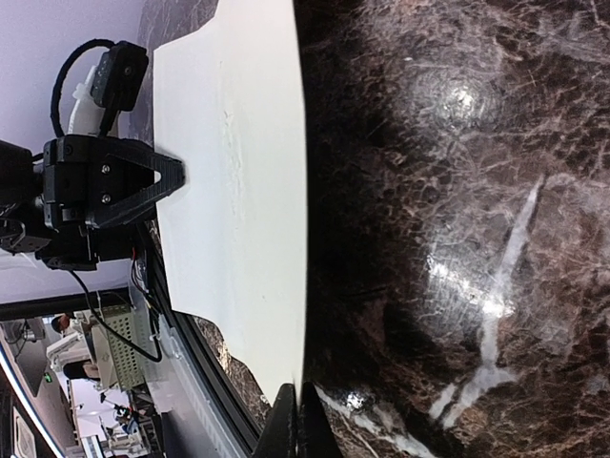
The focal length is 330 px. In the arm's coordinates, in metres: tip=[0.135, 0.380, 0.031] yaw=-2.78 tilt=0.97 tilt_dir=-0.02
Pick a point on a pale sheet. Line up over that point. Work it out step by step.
Pale sheet: at (230, 109)
Spot straight below the gripper: (351, 371)
Offset right in the picture ~ -0.083 m
Offset up in the picture ~ 0.105 m
Picture right, in the arm's axes = (cos(yaw), sin(yaw)) = (cos(-2.78), sin(-2.78)) = (-0.935, -0.354)
Picture up, in the arm's axes = (-sin(yaw), cos(yaw)) = (0.354, -0.935)
Move = offset right * picture right + offset up * picture up = -0.083 * (-0.935, -0.354) + 0.105 * (0.354, -0.935) = (0.115, -0.069) m
Goal = tip + move = (0.135, 0.380) + (0.115, -0.069) = (0.250, 0.311) m
Length of the move = sqrt(0.115**2 + (-0.069)**2) = 0.134 m
Already lined up (within 0.02 m)? 0.134 >= 0.02, so no
